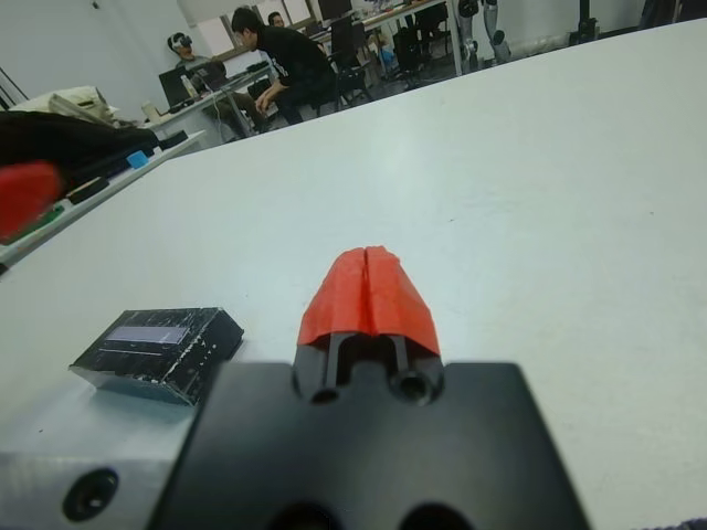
**Which is the closer of the two, the spot at column 528, row 19 or the spot at column 584, row 297?**
The spot at column 584, row 297

**Where along the depth axis is the spot at column 43, row 88, counting from the camera in meters? A rough figure will do.**
2.1 m

**What margin of depth does the spot at column 132, row 33 have over the spot at column 37, row 66 in meters? A rough figure will do.**
0.6 m

**Which one's further back, the spot at column 668, row 407 or the spot at column 346, row 53?**
The spot at column 346, row 53

